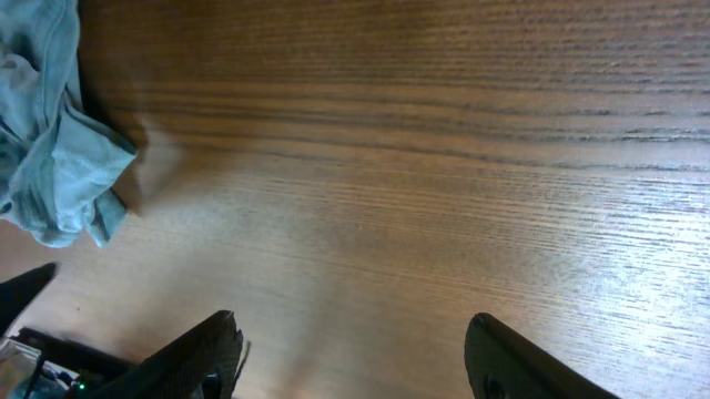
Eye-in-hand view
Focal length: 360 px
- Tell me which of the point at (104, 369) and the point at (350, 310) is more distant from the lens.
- the point at (104, 369)
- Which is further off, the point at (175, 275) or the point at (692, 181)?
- the point at (175, 275)
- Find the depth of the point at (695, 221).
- 5.0in
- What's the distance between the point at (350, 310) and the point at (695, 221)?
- 6.7in
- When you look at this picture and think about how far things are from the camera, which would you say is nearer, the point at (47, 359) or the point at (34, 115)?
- the point at (34, 115)
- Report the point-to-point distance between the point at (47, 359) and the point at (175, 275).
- 15.5in
